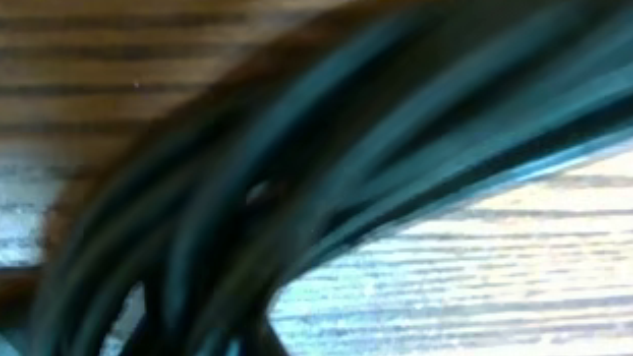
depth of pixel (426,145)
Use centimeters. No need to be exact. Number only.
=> 8
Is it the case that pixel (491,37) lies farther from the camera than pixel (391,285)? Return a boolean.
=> false
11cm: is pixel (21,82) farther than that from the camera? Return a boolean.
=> false
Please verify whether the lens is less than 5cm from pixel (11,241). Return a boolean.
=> false
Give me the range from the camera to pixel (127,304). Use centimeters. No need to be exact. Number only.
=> 9
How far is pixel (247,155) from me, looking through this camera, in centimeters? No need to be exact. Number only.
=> 8
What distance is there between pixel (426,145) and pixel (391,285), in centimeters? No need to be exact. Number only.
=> 3
